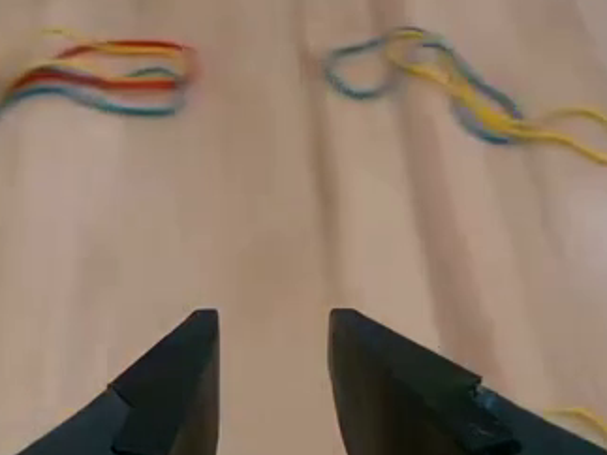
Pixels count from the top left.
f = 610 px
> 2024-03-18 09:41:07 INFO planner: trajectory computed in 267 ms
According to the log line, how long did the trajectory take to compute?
The trajectory was computed in 267 ms.
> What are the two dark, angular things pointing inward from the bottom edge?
Gripper fingers
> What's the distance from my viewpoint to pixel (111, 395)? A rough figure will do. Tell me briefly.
In this image, the depth of pixel (111, 395) is roughly 7 centimetres.
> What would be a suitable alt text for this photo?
A black two-fingered gripper above a pale wooden surface with colourful strands lying on it.
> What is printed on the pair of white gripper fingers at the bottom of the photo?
The fingers are black, with no visible print.
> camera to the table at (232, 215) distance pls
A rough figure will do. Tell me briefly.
From the lens, the table at (232, 215) is about 28 centimetres away.
